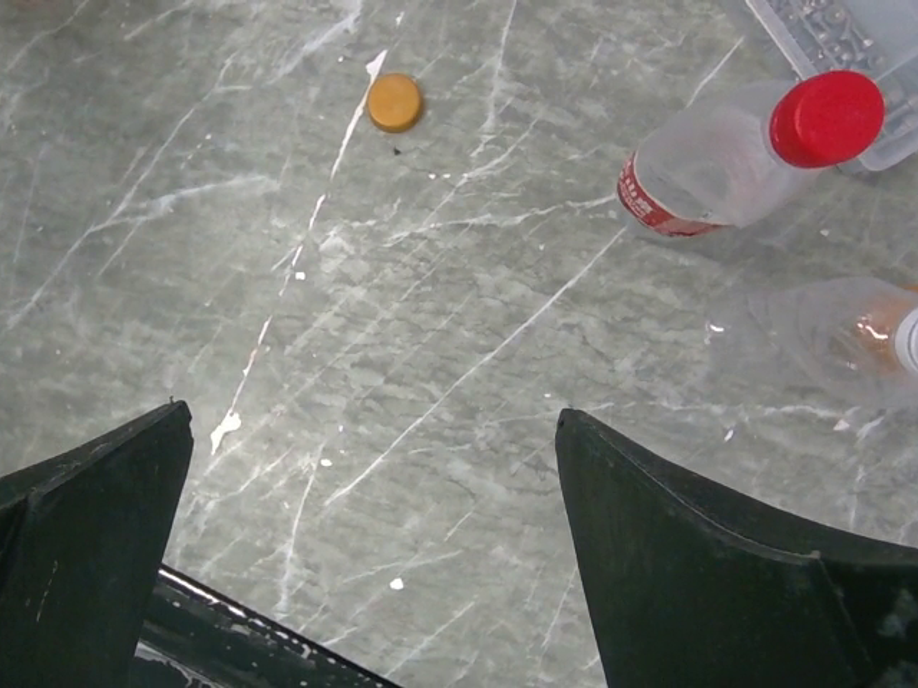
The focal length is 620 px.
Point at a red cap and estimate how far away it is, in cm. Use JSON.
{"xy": [828, 118], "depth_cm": 21.1}
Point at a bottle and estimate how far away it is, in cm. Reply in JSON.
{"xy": [862, 337], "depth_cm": 41.4}
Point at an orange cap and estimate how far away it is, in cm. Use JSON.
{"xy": [393, 99], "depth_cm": 44.4}
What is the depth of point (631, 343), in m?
0.44
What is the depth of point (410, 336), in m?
0.46
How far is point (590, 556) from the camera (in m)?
0.12
